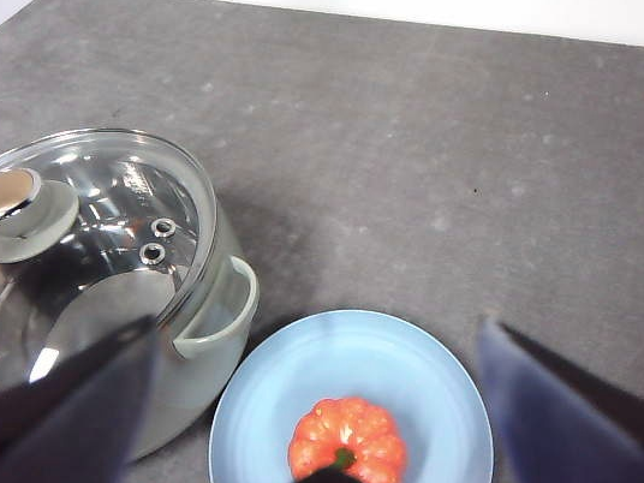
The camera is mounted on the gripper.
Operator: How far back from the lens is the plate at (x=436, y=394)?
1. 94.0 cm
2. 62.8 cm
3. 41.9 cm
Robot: 3.
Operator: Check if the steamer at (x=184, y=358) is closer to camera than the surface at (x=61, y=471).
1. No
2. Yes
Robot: 1.
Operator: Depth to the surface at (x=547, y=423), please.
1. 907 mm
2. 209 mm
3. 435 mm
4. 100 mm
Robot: 4.
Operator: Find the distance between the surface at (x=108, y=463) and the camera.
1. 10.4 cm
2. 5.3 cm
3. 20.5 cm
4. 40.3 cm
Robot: 1.
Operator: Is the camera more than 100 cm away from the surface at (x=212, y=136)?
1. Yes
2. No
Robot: 2.
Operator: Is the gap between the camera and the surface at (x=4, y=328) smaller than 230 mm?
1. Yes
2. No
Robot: 2.
